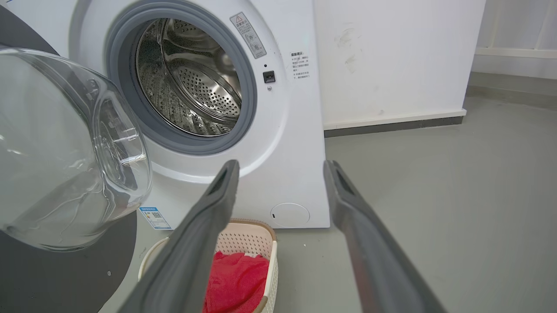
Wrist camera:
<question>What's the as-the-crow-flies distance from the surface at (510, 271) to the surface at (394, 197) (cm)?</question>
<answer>33.3 cm.</answer>
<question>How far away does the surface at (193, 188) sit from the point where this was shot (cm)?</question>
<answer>61.8 cm.</answer>
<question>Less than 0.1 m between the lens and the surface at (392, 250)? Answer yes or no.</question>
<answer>Yes.</answer>
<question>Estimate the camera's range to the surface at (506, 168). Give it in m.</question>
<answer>0.746 m.</answer>
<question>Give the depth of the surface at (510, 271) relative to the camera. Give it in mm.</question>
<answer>482 mm.</answer>
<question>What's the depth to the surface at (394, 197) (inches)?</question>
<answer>29.3 in.</answer>
